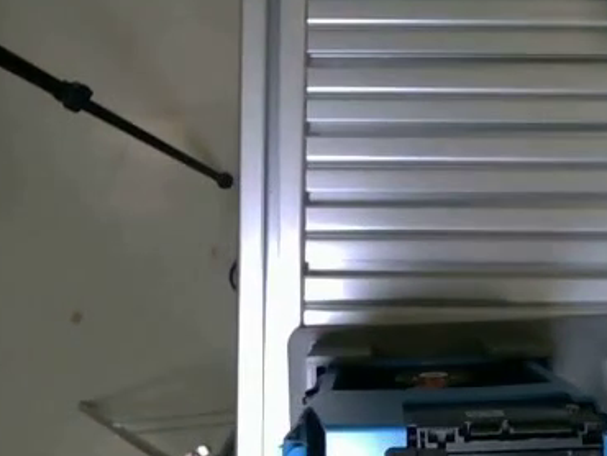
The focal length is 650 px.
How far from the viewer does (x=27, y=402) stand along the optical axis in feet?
4.161

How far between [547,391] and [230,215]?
1.024m

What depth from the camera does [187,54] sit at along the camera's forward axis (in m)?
1.264

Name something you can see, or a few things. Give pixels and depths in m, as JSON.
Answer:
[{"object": "disk", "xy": [451, 435], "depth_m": 0.207}, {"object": "ribbed silver table", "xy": [533, 69], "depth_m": 0.356}, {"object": "grey holder", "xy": [492, 337], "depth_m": 0.347}]

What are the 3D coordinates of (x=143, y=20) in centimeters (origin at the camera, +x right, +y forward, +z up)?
(-30.6, 127.8, 40.2)

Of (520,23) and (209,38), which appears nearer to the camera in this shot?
(520,23)

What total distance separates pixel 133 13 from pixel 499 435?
1.243 metres

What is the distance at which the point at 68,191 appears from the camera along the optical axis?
50.44 inches

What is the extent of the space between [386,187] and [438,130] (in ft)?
0.146

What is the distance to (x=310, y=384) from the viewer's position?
1.048ft

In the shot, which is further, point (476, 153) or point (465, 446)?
point (476, 153)

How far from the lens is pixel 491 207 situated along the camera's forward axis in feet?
1.172

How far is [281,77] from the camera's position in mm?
372

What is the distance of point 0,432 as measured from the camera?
4.177ft

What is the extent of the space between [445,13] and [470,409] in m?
0.235

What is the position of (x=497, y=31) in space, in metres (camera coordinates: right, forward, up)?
(0.111, 0.360, 0.112)

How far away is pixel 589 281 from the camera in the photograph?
349 mm

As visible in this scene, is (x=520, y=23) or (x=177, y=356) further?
(x=177, y=356)
